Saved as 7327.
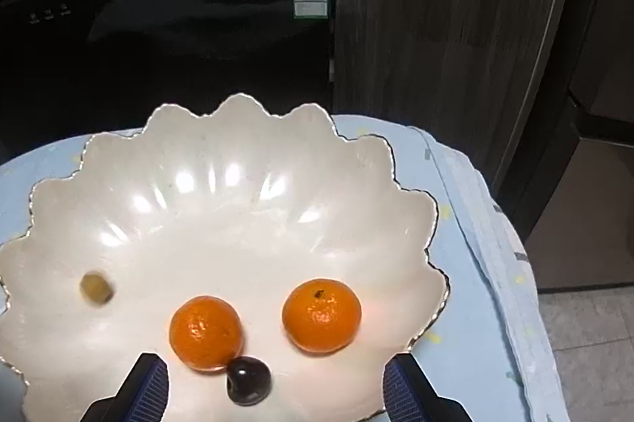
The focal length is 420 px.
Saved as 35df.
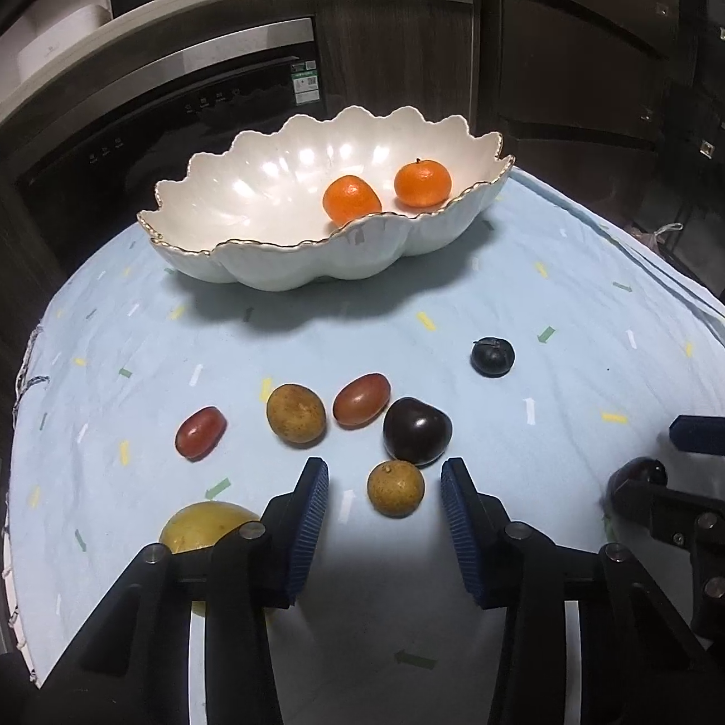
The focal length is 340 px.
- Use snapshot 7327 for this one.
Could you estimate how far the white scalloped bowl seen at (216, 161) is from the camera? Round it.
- Roughly 13 in.
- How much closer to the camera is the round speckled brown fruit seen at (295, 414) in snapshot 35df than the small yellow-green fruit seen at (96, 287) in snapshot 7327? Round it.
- 5 in.
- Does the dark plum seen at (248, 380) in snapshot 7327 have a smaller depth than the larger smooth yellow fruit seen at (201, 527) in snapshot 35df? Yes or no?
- No.
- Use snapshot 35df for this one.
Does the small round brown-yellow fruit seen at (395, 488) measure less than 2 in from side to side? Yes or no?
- Yes.
